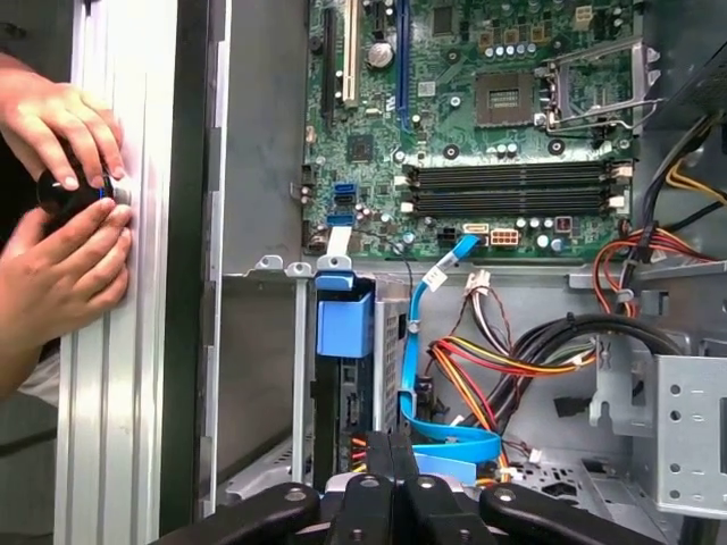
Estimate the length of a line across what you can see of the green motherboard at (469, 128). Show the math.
Actual span ≈ 24.2 cm
Endpoints: (307, 124), (631, 132)
Span in pixels = sqrt((631 - 307)^2 + (132 - 124)^2) = 324 px
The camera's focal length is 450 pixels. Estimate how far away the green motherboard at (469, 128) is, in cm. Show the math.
Depth = focal length * actual span / span in pixels = 450 * 24.2 / 324 = 33.6 cm
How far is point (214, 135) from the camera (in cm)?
22.2
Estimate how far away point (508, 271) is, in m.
0.336
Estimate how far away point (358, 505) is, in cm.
10.2
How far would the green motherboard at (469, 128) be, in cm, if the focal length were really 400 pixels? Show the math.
Depth = focal length * actual span / span in pixels = 400 * 24.2 / 324 = 29.9 cm
